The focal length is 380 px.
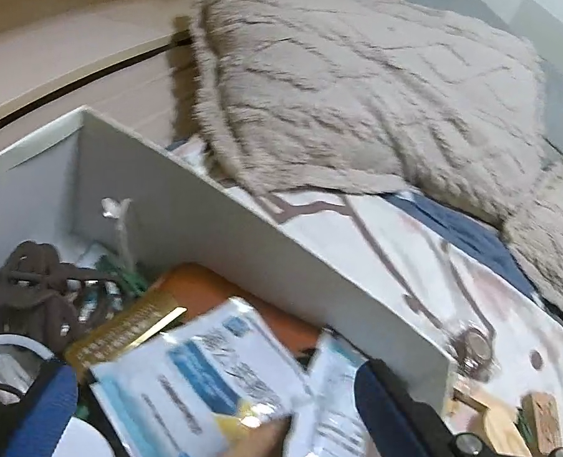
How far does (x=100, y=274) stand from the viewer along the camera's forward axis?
19.6cm

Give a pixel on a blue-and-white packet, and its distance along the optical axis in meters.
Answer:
(192, 395), 0.152 meters

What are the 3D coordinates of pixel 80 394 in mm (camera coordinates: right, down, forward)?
(-87, 73, 142)

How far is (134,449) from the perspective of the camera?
0.129m

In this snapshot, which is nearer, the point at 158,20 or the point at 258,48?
the point at 258,48

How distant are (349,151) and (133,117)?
0.255m

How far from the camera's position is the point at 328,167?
0.424m

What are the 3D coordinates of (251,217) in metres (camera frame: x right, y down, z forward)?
(-0.015, -0.005, 0.199)

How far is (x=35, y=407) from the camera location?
0.231 ft

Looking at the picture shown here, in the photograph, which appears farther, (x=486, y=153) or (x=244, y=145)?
(x=486, y=153)

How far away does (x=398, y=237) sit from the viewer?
426mm

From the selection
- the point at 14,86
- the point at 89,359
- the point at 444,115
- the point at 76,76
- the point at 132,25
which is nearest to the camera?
the point at 89,359

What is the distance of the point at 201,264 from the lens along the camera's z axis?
231mm

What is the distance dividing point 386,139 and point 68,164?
0.361 m

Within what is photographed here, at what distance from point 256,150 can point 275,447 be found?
286mm

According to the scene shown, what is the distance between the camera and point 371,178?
460 mm

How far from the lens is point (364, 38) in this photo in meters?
0.484

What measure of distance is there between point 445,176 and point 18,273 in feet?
1.716
